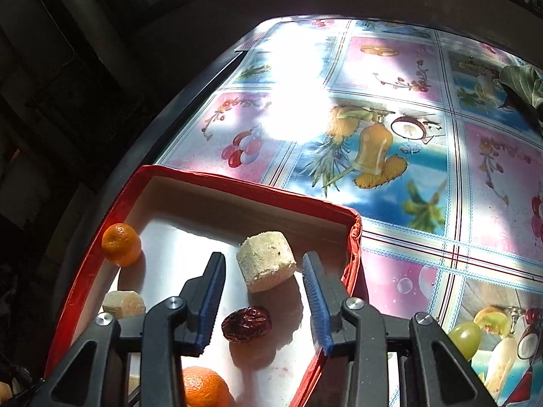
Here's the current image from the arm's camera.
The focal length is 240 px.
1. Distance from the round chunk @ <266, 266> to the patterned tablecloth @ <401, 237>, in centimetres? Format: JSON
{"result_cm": 9}
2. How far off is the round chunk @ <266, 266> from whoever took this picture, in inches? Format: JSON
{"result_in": 5}
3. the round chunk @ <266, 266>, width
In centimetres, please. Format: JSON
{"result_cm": 3}
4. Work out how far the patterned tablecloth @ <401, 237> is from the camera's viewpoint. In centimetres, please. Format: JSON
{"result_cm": 13}
